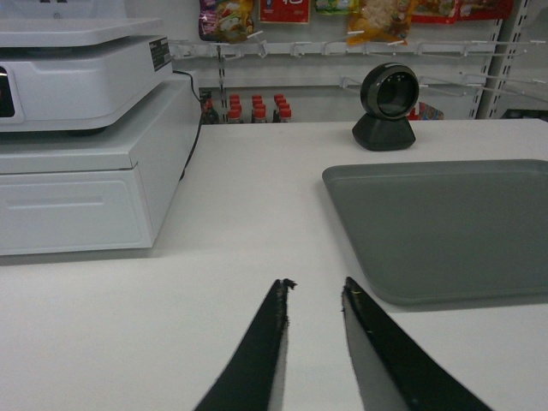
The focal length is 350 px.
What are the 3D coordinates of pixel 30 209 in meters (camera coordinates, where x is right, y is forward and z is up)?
(-0.212, 0.293, 0.002)

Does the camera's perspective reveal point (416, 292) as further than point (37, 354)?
Yes

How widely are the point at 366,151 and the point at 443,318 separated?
1.217ft

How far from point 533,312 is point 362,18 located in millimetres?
1014

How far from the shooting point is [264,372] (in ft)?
0.215

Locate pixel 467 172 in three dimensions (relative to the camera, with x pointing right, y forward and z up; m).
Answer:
(0.274, 0.498, 0.058)

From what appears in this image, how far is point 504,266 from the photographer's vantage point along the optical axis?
32.2cm

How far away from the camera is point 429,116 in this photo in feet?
3.258

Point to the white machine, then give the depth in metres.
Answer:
(86, 138), 0.306 metres

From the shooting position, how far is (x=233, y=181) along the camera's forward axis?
0.494 metres

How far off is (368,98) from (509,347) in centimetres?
42.4

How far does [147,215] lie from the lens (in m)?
0.320

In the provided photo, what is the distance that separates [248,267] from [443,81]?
1.155m

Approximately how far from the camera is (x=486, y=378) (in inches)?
8.95

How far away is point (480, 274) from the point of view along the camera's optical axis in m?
0.312

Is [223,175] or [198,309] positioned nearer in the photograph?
[198,309]

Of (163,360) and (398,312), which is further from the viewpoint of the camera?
(398,312)

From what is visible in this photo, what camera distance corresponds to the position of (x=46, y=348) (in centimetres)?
24.7
